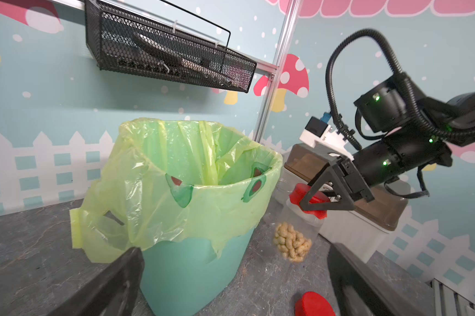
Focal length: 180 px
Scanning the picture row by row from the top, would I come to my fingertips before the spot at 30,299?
Yep

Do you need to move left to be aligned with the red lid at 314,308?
Nope

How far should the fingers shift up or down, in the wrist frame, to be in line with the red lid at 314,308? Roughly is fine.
30 cm down

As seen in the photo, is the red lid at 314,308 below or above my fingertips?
Below

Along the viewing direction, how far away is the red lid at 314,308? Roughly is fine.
34 cm

